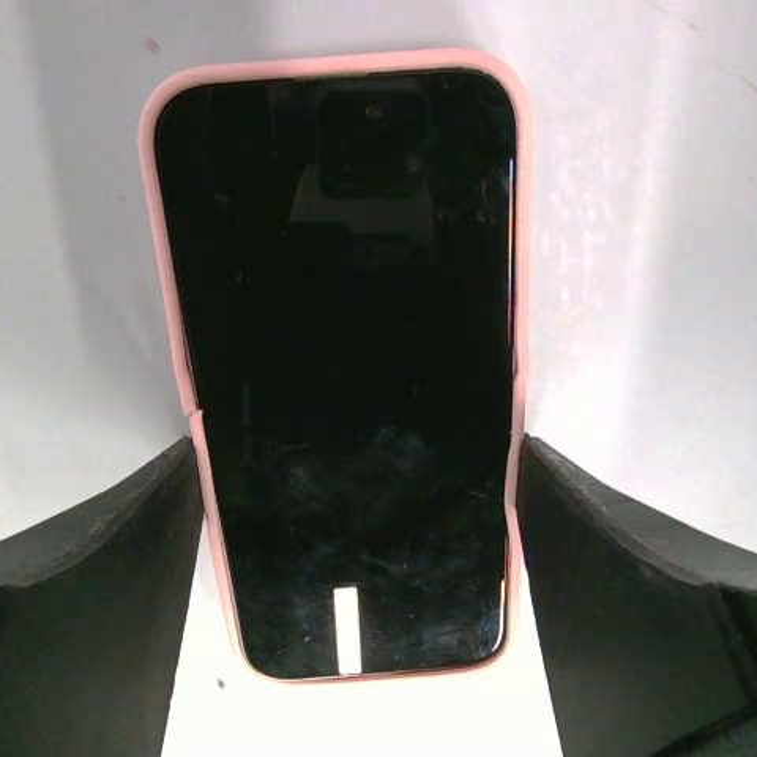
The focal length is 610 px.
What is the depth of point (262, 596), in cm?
15.1
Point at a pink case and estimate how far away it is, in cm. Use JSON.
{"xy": [426, 59], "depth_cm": 11.8}
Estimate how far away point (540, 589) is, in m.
0.12
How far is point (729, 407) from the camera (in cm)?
15.0
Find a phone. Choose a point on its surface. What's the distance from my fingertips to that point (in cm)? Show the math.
Where the fingertips would meet: at (362, 446), depth: about 14.9 cm
Phone: at (331, 197), depth: about 11.9 cm
Forward = object depth - fingertip depth = 11.9 - 14.9 = -3.0 cm
Right of the fingertips: about -0.6 cm
Down from the fingertips: about -5.2 cm
Distance = sqrt(forward^2 + right^2 + down^2) = sqrt((-3.0)^2 + (-0.6)^2 + (-5.2)^2) = 6.0 cm
